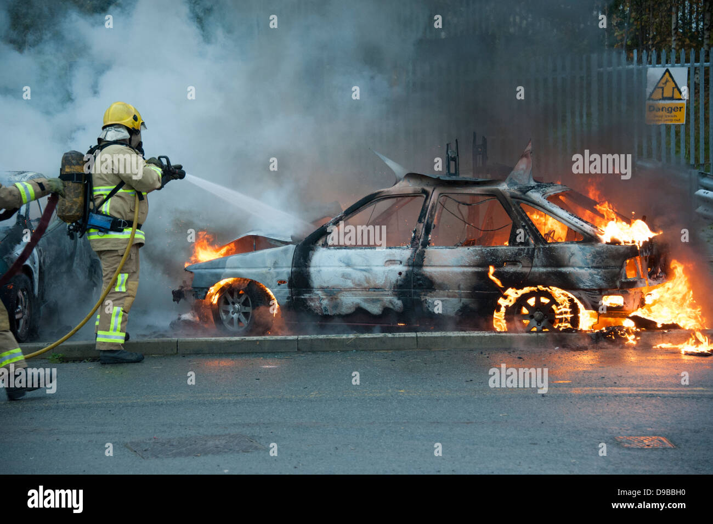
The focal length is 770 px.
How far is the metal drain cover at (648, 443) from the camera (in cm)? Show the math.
Opposite edges: (618, 442), (671, 442)
Physical span ≈ 28.4 cm
Span in pixels = 671 − 618 = 53 px
Distance from the camera = focal length × physical span / span in pixels = 770 × 28.4 / 53 = 412.6 cm
